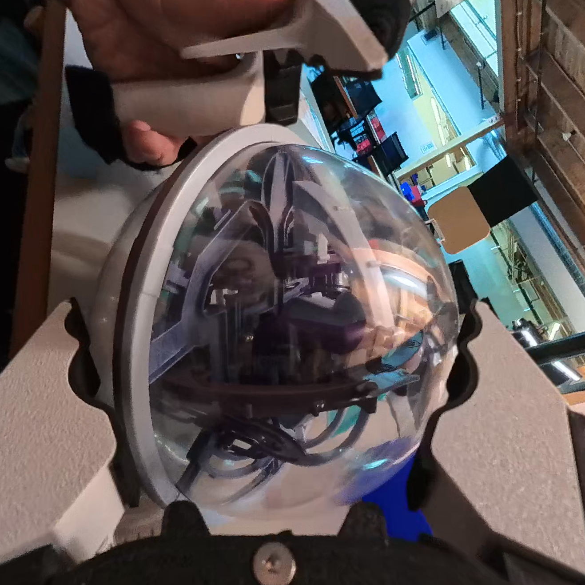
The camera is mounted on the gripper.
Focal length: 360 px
The spot at pixel (271, 97) or the spot at pixel (55, 258): which one is nearer the camera? Between the spot at pixel (271, 97) and the spot at pixel (55, 258), the one that comes first in depth is the spot at pixel (55, 258).
Please compare the spot at pixel (170, 545) and the spot at pixel (153, 117) and say which is nearer to the camera. Of the spot at pixel (170, 545) and the spot at pixel (153, 117), the lower depth value goes to the spot at pixel (170, 545).
How far is the spot at pixel (55, 258) to the spot at pixel (385, 158)? Give it in centimetres. A string stretched from the spot at pixel (55, 258) to the spot at pixel (385, 158) would measure 503.8 cm.
The spot at pixel (103, 221): more than 30 cm from the lens or not? no
Which is closer to the camera if you compare the spot at pixel (223, 105) and the spot at pixel (385, 158)? Checking the spot at pixel (223, 105) against the spot at pixel (385, 158), the one with less depth is the spot at pixel (223, 105).
